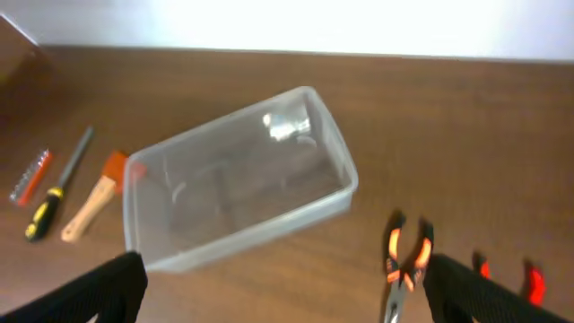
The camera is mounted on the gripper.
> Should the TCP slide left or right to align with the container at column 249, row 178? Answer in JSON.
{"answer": "left"}
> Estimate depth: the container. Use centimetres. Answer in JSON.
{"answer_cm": 50.7}
